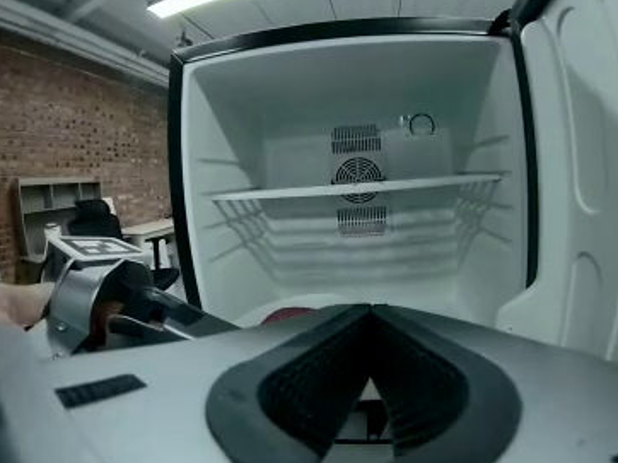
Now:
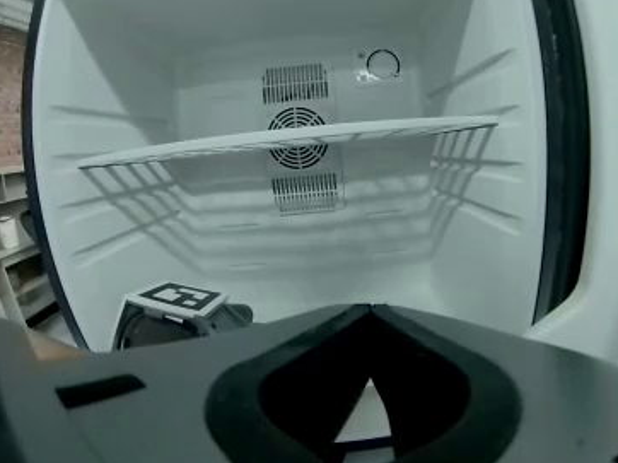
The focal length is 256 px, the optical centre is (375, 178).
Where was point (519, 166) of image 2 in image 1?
[512, 209]
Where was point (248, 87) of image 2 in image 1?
[320, 141]
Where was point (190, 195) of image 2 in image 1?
[271, 220]
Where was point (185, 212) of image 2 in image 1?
[268, 233]
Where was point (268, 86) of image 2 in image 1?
[336, 140]
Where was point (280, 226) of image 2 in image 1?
[342, 245]
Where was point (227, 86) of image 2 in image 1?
[305, 139]
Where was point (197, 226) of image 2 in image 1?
[275, 244]
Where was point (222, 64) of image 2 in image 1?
[301, 122]
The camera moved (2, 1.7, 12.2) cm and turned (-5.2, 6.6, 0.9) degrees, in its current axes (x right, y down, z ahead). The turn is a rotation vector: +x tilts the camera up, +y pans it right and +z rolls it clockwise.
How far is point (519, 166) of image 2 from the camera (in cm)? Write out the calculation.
Match in image 1: (512, 209)
Lens distortion: too large to triangulate
Depth by eye ≈ 17.4 cm
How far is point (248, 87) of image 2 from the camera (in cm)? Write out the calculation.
Match in image 1: (320, 141)
Lens distortion: too large to triangulate
Depth by eye ≈ 32.2 cm
